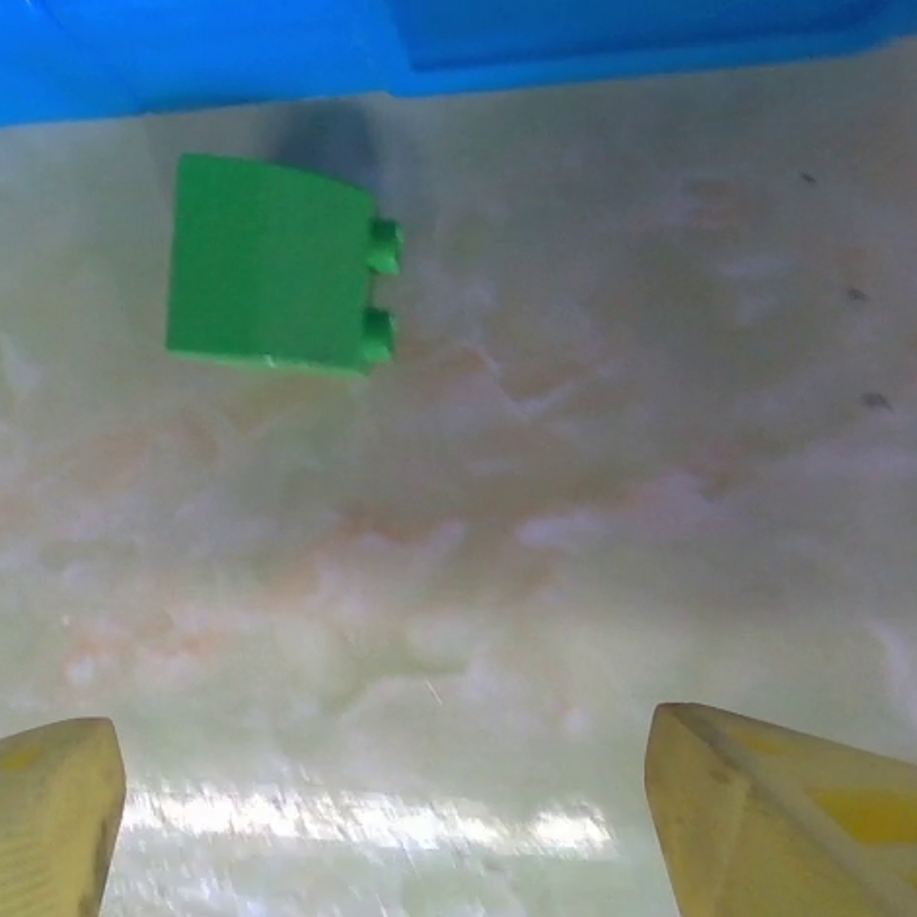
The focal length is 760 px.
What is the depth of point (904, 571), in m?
0.14
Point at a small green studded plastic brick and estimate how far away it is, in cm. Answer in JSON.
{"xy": [271, 265], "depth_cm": 12.3}
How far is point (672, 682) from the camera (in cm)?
14.1
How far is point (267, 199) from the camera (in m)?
0.12
